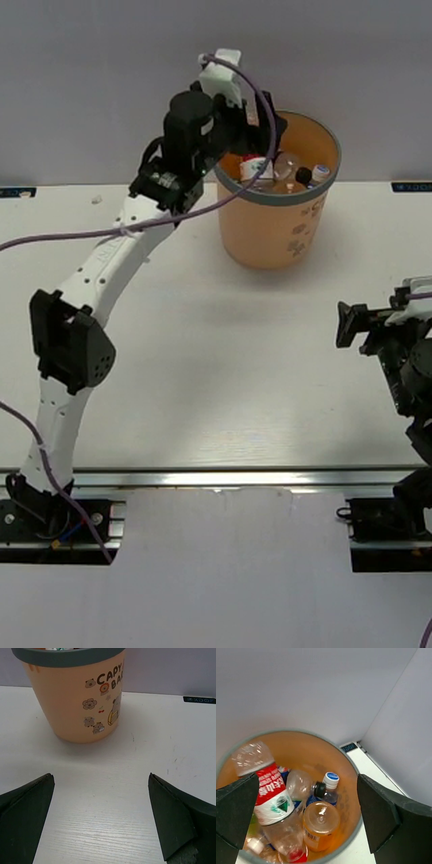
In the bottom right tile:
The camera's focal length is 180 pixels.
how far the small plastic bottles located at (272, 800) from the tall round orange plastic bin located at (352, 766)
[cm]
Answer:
As the crow flies, the small plastic bottles located at (272, 800) to the tall round orange plastic bin located at (352, 766) is 15.7 cm.
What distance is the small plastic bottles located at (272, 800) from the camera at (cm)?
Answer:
The estimated depth of the small plastic bottles located at (272, 800) from the camera is 25.9 cm.
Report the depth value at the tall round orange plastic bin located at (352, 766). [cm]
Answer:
The tall round orange plastic bin located at (352, 766) appears at a camera distance of 33.6 cm.
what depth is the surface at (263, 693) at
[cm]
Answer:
In camera coordinates, the surface at (263, 693) has a depth of 33.0 cm.
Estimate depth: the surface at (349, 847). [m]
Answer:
In camera coordinates, the surface at (349, 847) has a depth of 0.474 m.
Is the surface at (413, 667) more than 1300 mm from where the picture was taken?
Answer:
No.
